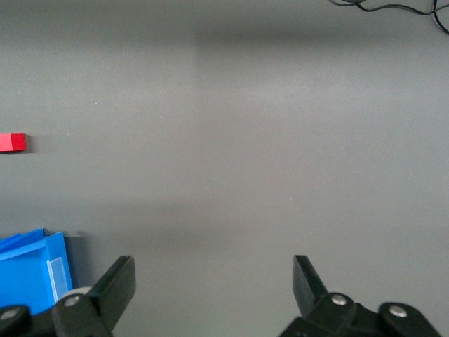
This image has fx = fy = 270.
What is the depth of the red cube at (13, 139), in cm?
54.0
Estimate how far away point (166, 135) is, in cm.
56.9
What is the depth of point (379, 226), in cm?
58.1
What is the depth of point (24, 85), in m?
0.565
